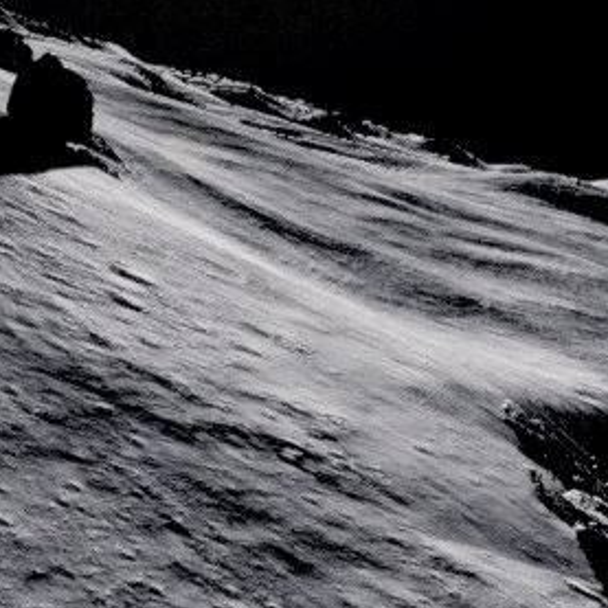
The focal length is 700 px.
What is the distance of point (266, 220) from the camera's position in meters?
78.2

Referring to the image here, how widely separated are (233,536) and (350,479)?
435cm

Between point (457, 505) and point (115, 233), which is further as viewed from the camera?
point (115, 233)

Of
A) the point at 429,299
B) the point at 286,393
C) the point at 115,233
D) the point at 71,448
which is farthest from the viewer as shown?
the point at 429,299

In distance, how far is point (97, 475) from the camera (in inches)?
468

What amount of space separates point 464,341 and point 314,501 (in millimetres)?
48786

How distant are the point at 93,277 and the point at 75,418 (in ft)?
28.3

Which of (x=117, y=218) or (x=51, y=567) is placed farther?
(x=117, y=218)

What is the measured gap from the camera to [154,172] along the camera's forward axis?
220ft

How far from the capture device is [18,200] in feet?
86.7

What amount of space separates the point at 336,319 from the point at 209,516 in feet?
67.2

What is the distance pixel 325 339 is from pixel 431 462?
8.46 metres

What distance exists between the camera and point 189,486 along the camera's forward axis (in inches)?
507

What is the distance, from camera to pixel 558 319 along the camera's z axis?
279ft

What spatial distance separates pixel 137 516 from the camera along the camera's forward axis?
37.3ft

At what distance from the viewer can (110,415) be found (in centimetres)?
1389

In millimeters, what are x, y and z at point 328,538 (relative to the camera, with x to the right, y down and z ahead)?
(336, 4285, 13335)

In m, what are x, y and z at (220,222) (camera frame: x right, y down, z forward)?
(-7.89, -7.47, 63.82)

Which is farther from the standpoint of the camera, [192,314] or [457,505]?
[192,314]

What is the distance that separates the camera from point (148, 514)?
11.5m

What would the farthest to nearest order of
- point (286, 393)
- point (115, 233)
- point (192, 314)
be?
point (115, 233), point (192, 314), point (286, 393)

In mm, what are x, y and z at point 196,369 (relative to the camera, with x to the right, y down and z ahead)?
(-2814, 1674, 17784)

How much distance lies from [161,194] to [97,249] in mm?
34681
